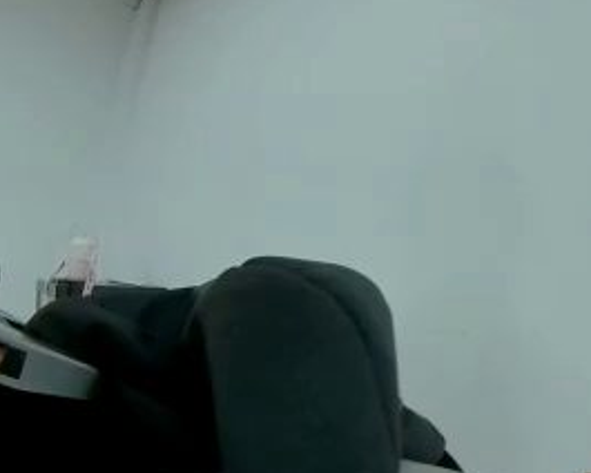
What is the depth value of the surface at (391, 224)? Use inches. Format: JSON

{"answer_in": 25.7}

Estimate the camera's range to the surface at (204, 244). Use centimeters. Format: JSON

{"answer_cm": 107.4}

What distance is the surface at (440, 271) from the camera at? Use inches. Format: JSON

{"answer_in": 22.5}

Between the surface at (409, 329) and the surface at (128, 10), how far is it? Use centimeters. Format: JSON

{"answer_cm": 224.8}

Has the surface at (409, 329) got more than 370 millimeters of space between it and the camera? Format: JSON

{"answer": true}

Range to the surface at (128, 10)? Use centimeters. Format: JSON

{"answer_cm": 174.6}

